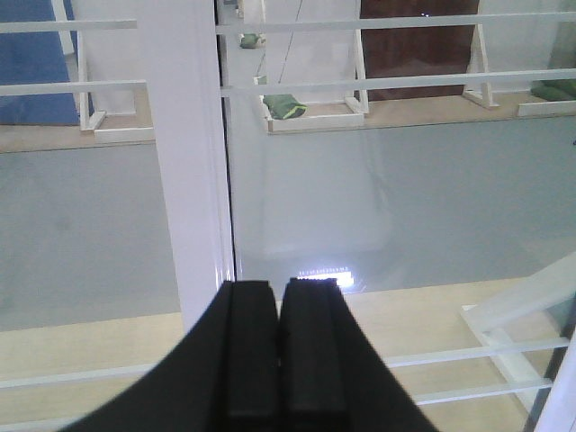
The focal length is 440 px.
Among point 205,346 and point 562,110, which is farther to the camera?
point 562,110

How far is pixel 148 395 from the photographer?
3.89 inches

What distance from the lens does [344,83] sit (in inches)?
20.04

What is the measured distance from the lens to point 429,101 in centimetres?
53.4

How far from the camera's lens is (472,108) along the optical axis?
0.546 meters

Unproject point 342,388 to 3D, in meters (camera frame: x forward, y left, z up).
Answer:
(0.092, -0.014, -0.040)

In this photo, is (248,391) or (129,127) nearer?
(248,391)

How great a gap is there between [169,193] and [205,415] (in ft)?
1.494

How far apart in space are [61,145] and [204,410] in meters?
0.497

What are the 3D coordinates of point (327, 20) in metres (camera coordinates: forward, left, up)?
(0.475, -0.056, 0.187)

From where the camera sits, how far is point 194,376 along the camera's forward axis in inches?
3.84

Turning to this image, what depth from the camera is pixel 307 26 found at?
1.556 feet

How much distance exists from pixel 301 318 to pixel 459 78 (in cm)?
50.8

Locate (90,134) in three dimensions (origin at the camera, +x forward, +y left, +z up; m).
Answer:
(0.514, 0.212, 0.071)

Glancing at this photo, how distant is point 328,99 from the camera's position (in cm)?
51.8

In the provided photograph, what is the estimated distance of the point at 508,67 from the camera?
1.728 ft

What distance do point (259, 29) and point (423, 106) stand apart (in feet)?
0.713

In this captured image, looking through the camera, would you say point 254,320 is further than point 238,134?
No

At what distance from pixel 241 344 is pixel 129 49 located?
0.446 meters

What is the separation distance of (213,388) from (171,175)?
1.454ft

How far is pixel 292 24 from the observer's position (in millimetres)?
471
